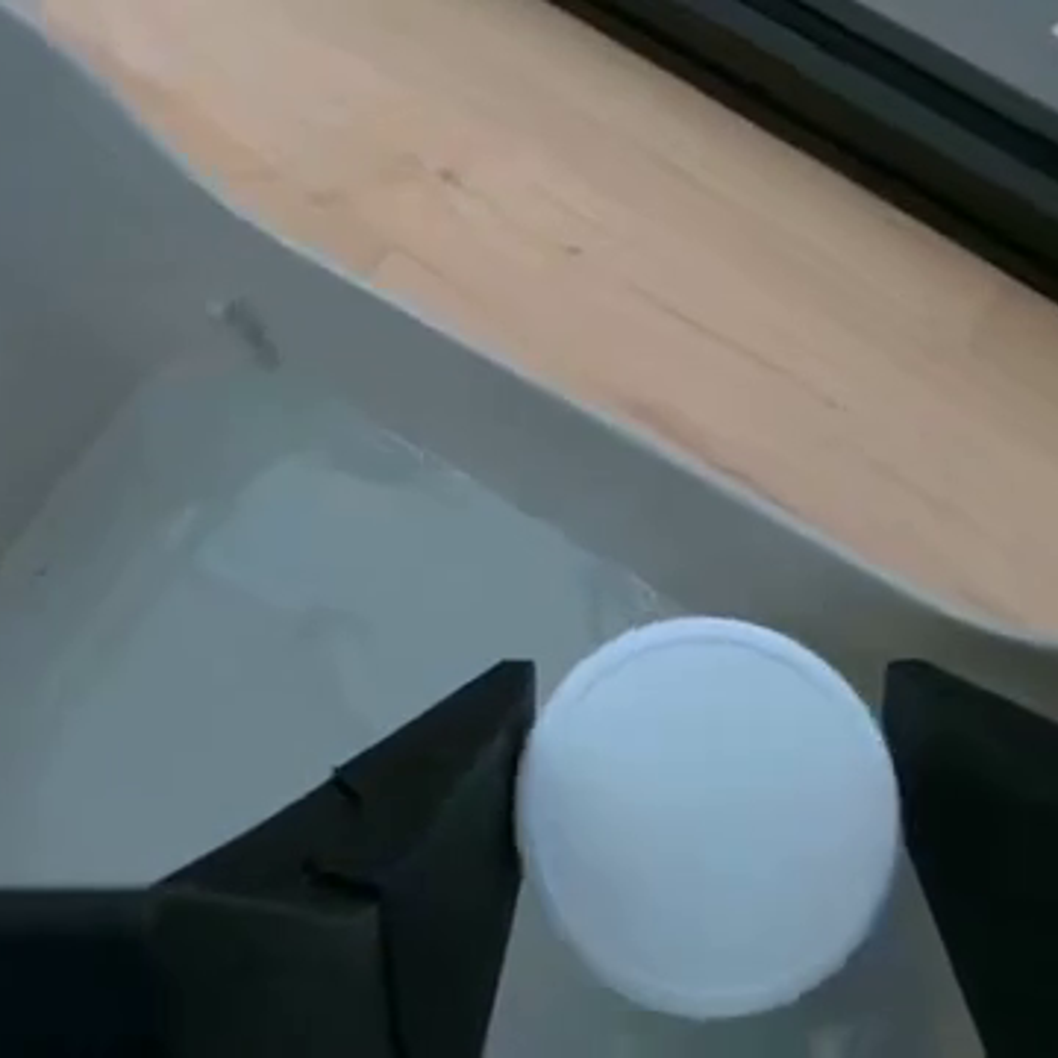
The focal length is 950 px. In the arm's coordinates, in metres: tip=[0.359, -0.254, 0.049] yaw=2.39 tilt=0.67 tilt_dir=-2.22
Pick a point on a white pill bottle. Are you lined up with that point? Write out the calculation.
White pill bottle: at (706, 809)
Going straight down, the gripper lands at: (706, 697)
Gap right in the image ≈ 0.000 m
Gap up in the image ≈ -0.013 m
Image right, in the arm's axes = (cos(yaw), sin(yaw)) = (cos(2.39), sin(2.39)) = (-0.731, 0.683)
Image up, in the arm's axes = (-sin(yaw), cos(yaw)) = (-0.683, -0.731)
Move = gap right × image right + gap up × image up = 0.000 × (-0.731, 0.683) + (-0.013) × (-0.683, -0.731) = (0.009, 0.010) m
New position = tip + move = (0.359, -0.254) + (0.009, 0.010) = (0.368, -0.244) m
Length of the move = √(0.009² + 0.010²) = 0.013 m
Lined up (within 0.02 m)? 0.013 < 0.02, so yes
